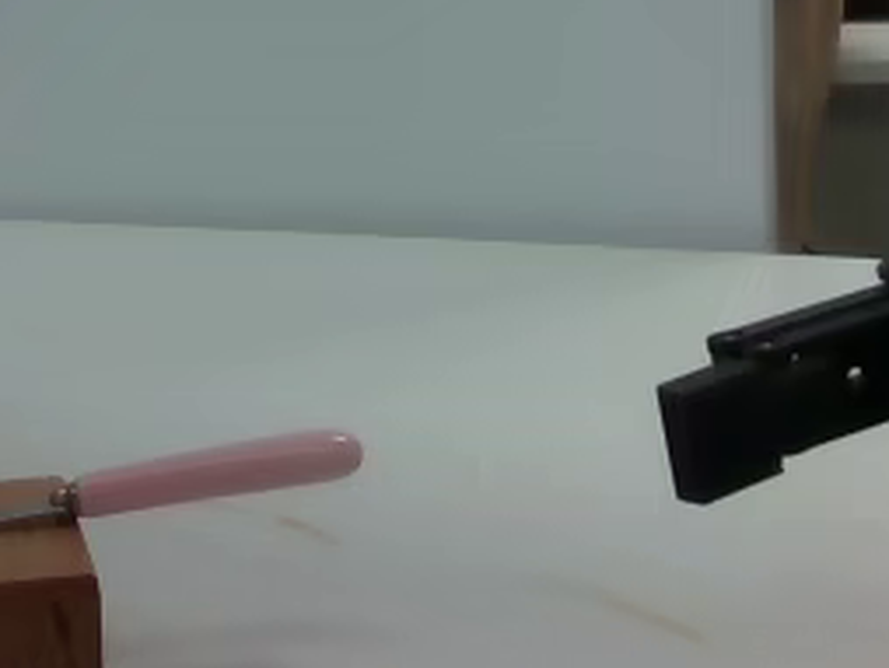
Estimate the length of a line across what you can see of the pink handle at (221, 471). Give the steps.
Physical size ≈ 5.8 cm
Endpoints: (75, 494), (358, 450)
Size in pixels = √((358 − 75)² + (494 − 450)²) = 286 px
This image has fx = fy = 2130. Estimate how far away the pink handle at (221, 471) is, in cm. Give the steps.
Depth = focal length × physical size ÷ size in pixels = 2130 × 5.8 ÷ 286 = 43.2 cm
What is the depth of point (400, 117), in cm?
81.6
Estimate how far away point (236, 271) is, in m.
0.78
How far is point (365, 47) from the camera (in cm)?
81.9
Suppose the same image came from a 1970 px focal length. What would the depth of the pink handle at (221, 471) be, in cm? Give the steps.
Depth = focal length × physical size ÷ size in pixels = 1970 × 5.8 ÷ 286 = 40.0 cm
